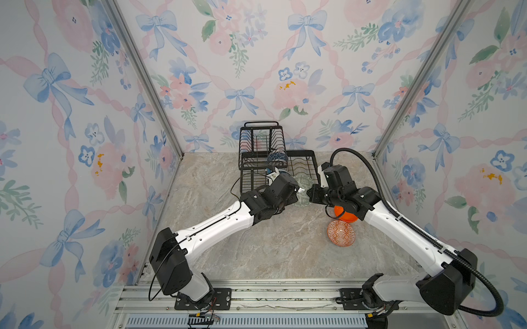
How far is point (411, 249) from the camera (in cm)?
45.6
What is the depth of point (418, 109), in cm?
93.1
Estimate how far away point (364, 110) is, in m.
1.039
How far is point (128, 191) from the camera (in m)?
0.785
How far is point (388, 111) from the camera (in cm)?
103.6
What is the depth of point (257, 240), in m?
0.899
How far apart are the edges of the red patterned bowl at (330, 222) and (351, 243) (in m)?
0.118
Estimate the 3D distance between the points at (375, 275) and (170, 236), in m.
0.656
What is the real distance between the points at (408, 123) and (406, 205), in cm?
40.0
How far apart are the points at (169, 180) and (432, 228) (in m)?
1.290
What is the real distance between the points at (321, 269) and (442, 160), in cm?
63.4
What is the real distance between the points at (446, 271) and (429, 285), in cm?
5.9
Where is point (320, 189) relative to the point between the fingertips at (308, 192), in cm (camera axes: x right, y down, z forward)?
2.0, -2.0, -9.9
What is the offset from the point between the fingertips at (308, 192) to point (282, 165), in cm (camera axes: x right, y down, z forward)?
-9.9, -10.7, 4.7
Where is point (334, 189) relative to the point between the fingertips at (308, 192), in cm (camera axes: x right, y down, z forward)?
3.8, -2.5, -19.0
